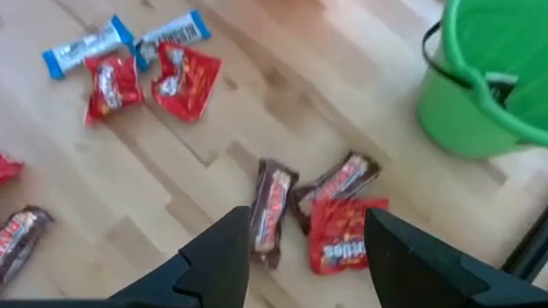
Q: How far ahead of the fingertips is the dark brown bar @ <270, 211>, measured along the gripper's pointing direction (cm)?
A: ~20.3 centimetres.
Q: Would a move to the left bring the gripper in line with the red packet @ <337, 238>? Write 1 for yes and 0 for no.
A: 0
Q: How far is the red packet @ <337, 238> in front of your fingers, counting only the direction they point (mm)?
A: ~199 millimetres.
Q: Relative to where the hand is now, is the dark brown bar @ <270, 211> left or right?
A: Left.
